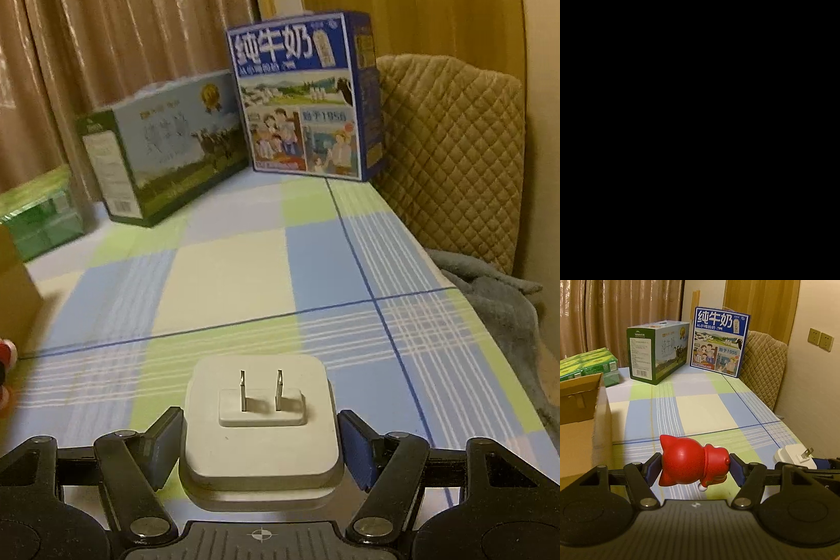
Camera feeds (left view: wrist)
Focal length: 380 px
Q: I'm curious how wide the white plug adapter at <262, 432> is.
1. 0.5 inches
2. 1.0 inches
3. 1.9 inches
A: 3
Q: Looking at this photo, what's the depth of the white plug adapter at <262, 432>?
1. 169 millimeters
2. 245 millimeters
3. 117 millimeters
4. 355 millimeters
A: 3
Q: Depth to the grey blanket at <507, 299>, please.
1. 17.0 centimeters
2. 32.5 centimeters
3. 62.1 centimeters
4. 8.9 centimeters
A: 3
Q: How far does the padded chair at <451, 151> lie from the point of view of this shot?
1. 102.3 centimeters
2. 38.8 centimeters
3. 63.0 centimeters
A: 3
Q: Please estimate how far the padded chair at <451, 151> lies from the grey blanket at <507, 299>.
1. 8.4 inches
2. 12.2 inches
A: 2
